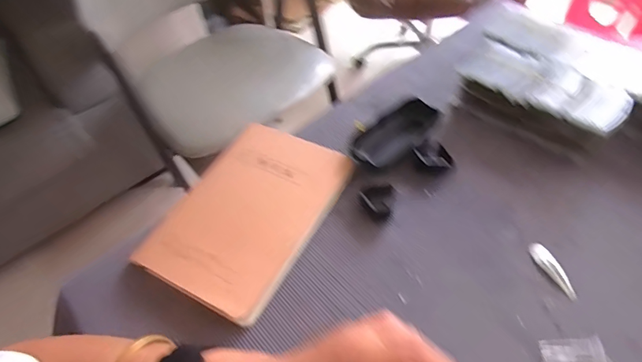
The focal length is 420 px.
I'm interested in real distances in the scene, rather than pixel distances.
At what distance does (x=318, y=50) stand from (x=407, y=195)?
32.60 inches

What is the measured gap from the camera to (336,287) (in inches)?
14.55

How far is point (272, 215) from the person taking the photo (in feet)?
1.355

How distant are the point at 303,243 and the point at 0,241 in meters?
1.121

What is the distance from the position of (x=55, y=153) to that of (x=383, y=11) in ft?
3.206

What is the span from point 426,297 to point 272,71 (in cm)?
95.3

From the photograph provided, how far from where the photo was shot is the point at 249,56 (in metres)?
1.195

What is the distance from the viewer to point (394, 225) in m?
0.401

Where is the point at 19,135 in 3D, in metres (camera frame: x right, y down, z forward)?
(-0.779, -0.117, 1.083)

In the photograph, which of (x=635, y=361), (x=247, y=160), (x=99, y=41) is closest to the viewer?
(x=635, y=361)

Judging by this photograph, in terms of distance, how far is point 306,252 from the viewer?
1.286 feet

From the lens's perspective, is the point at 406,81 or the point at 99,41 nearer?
the point at 406,81

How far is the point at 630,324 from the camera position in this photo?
326mm

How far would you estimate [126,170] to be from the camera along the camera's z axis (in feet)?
4.067

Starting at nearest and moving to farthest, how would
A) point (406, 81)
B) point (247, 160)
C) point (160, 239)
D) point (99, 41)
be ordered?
point (160, 239), point (247, 160), point (406, 81), point (99, 41)

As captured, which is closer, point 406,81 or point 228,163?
point 228,163

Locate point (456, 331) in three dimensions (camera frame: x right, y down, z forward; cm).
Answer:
(11.0, 12.2, 34.0)

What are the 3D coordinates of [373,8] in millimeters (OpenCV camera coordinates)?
(150, -495, 1202)

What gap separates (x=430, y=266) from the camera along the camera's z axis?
376 millimetres

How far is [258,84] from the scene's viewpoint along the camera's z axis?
1.190m

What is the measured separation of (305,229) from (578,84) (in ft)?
1.046

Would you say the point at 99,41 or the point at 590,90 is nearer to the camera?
the point at 590,90

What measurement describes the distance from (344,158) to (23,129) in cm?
103.1
